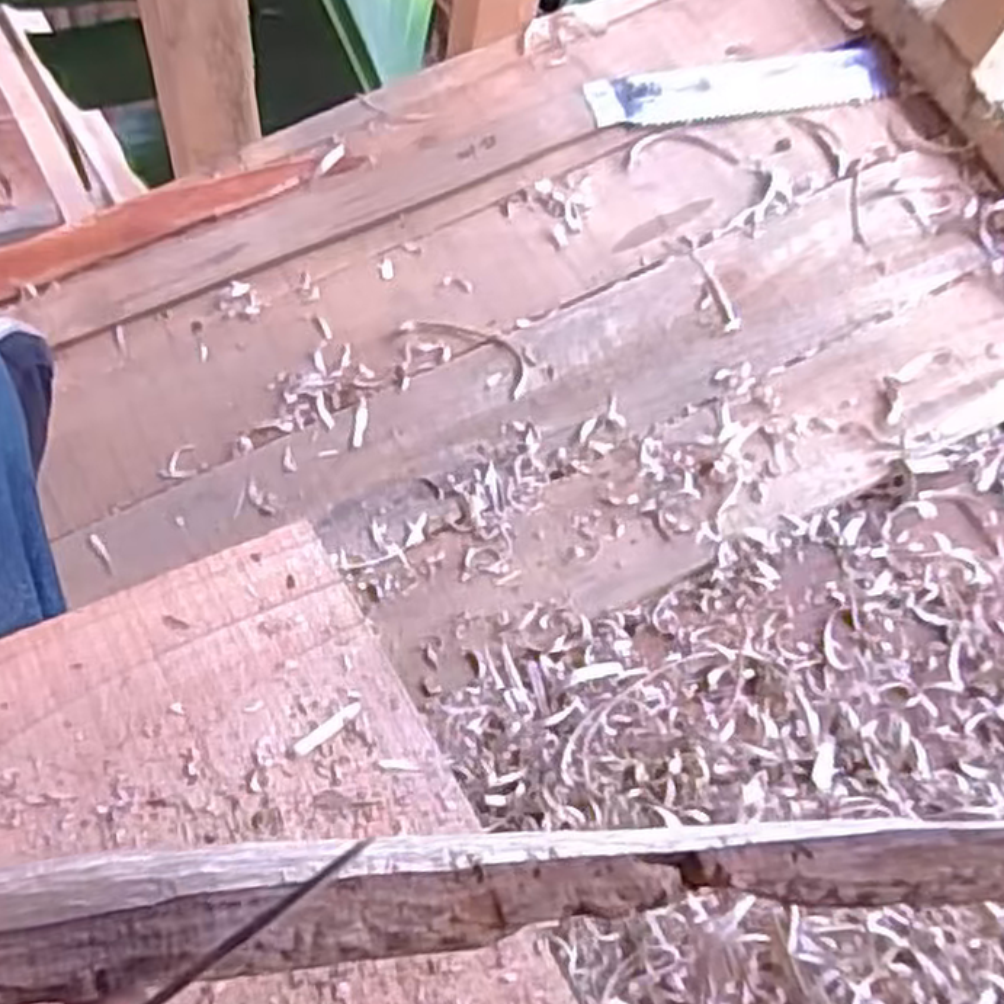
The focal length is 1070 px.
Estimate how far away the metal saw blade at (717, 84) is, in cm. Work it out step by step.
Edge pixels: (591, 110), (885, 72)
Physical size ≈ 19.0 cm
Apparent size = √((885 − 591)² + (110 − 72)²) = 296 px
Distance = focal length × physical size / apparent size = 1070 × 19.0 / 296 = 68.7 cm
